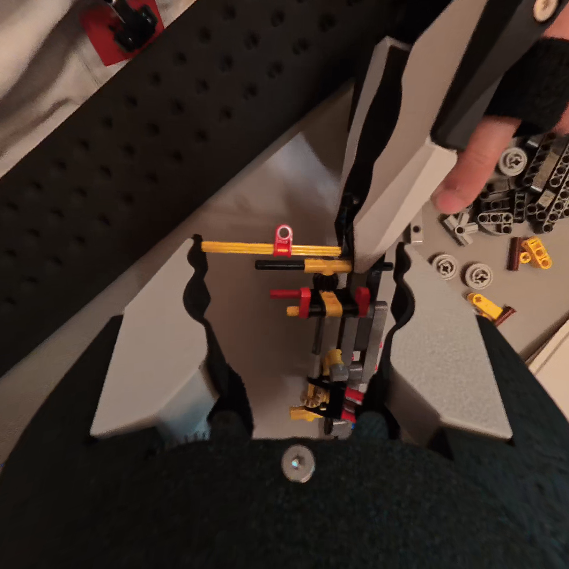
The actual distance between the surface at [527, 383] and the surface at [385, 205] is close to 7.2 centimetres.
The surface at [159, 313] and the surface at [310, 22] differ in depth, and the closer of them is the surface at [159, 313].
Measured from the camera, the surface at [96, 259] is 20.1 centimetres away.
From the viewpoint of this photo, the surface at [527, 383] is 6.4 centimetres away.
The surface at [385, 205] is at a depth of 10.8 centimetres.
